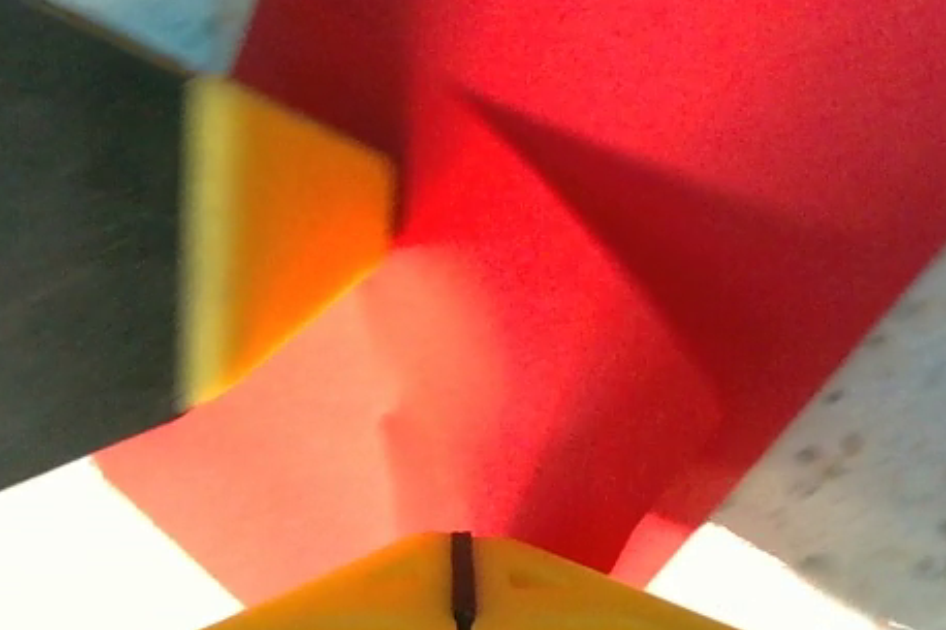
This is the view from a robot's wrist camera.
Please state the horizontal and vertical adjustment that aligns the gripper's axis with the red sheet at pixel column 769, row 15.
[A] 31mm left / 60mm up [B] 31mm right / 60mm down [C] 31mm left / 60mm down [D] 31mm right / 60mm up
[D] 31mm right / 60mm up
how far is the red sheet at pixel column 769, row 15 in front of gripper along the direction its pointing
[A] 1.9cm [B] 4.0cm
[A] 1.9cm
